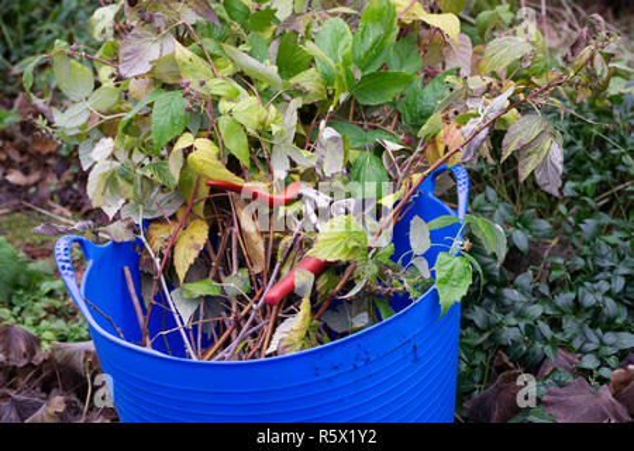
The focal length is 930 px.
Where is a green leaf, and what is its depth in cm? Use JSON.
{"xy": [334, 47], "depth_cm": 112.1}
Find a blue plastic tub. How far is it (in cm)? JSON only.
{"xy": [286, 381], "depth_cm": 95.7}
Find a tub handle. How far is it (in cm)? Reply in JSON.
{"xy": [69, 268], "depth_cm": 105.1}
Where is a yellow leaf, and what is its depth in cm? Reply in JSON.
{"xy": [189, 247], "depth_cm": 113.2}
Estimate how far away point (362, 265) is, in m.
1.010
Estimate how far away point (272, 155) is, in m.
1.108
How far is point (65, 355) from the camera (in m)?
1.440
